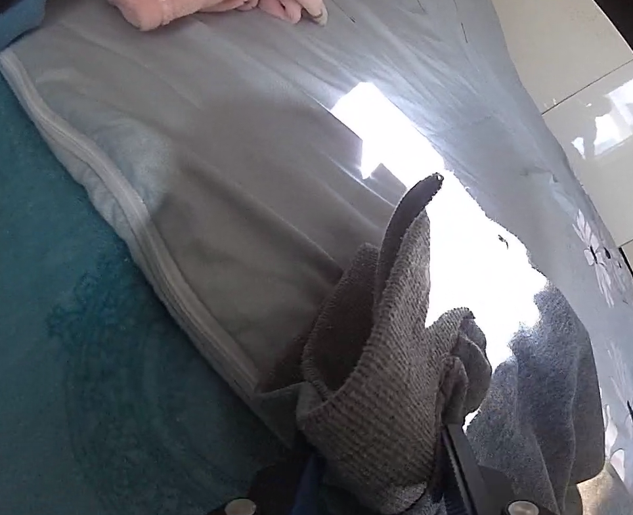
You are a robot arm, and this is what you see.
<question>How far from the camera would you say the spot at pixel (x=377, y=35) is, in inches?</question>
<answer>Approximately 17.9 in.</answer>
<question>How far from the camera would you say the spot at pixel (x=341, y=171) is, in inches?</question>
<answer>Approximately 9.4 in.</answer>
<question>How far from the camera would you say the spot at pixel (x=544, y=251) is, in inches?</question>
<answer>Approximately 17.4 in.</answer>
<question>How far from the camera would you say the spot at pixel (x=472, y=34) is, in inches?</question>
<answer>Approximately 34.8 in.</answer>
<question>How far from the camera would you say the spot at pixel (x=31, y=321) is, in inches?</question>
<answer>Approximately 4.5 in.</answer>
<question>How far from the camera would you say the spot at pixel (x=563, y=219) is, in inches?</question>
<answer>Approximately 24.5 in.</answer>
